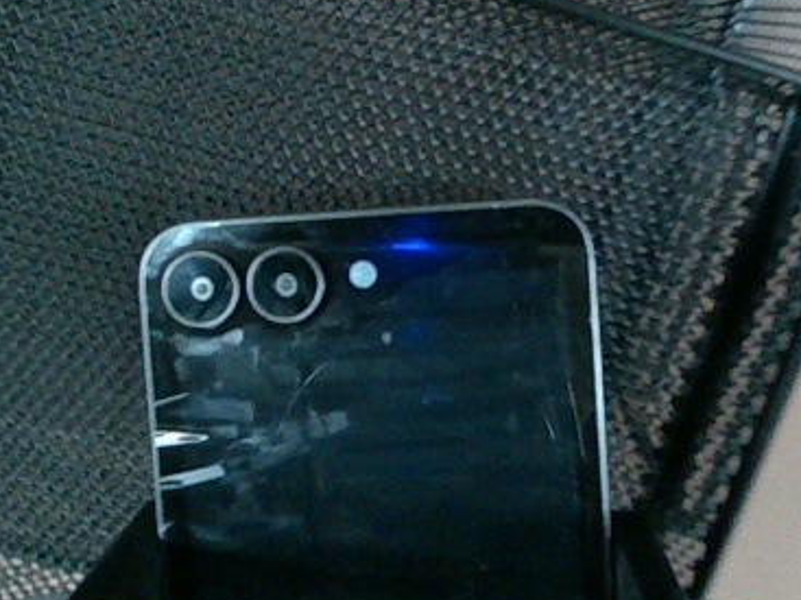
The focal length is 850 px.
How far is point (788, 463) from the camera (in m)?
0.309
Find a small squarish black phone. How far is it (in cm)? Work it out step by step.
Location: (378, 459)
Edges: (157, 479), (605, 450)
Span in the image = √((605 − 157)² + (479 − 450)²) = 449 px
Physical span ≈ 7.5 cm
Depth = focal length × physical span / span in the image = 850 × 7.5 / 449 = 14.2 cm
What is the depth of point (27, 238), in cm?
27.6
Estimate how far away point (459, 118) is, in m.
0.258
